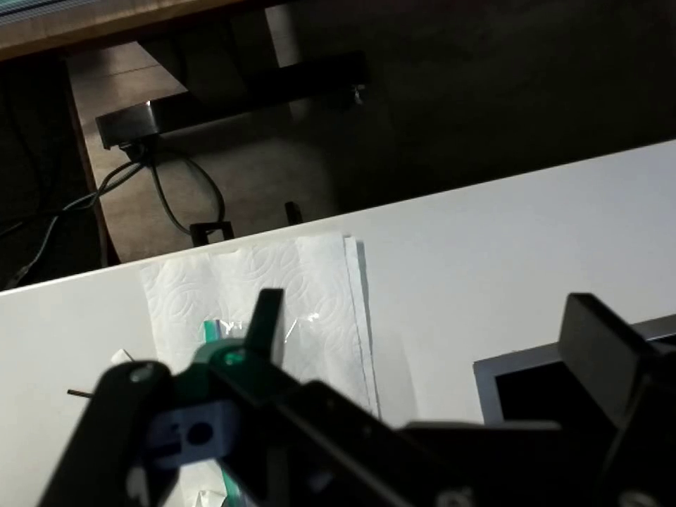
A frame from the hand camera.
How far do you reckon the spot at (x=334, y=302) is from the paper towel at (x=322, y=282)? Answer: The Euclidean distance from the spot at (x=334, y=302) to the paper towel at (x=322, y=282) measures 0.8 inches.
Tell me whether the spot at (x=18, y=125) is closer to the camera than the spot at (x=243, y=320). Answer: No.
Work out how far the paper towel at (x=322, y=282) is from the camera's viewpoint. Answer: From the lens, the paper towel at (x=322, y=282) is about 17.7 inches away.
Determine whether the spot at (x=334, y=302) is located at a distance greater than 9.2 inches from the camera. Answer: Yes.
